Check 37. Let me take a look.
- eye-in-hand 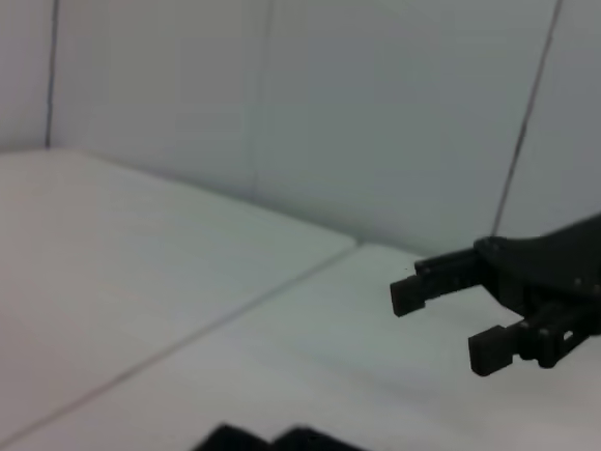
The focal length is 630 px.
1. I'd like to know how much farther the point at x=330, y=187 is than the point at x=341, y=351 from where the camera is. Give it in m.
0.321 m
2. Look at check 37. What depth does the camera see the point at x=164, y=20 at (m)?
0.973 m
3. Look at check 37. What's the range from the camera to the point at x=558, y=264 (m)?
0.378 m
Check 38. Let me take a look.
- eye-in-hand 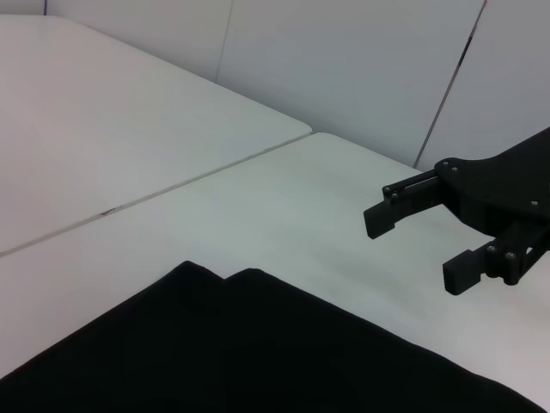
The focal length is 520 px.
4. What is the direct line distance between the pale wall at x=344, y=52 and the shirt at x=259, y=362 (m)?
0.604 m
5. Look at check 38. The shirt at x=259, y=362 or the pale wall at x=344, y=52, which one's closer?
the shirt
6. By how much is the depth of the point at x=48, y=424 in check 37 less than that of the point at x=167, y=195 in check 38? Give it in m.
0.091 m
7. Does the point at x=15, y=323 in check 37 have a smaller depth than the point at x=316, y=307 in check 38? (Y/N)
N
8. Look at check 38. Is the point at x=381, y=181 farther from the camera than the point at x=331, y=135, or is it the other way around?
the point at x=331, y=135
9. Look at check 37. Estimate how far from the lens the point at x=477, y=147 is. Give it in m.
0.811 m
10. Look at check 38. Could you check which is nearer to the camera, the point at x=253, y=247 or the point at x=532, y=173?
the point at x=532, y=173
